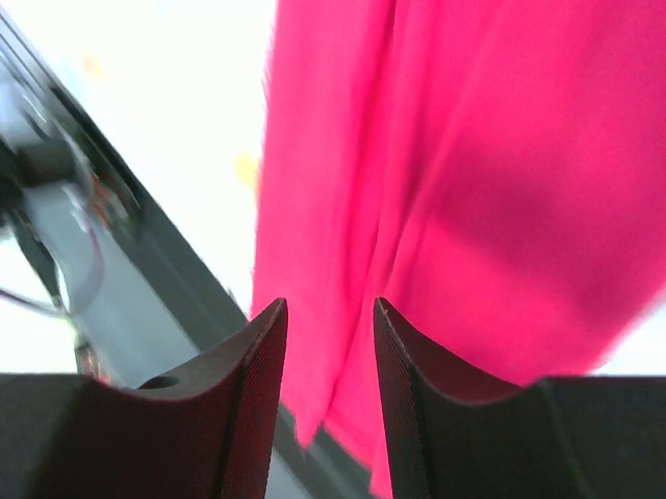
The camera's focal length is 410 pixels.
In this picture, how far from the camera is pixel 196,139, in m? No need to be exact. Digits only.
0.30
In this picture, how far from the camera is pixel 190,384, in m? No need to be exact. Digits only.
0.07
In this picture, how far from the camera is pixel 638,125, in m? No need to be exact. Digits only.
0.13
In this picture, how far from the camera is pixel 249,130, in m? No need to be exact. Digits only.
0.26
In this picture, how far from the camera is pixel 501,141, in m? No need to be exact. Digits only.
0.16
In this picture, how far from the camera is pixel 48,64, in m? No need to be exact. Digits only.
0.44
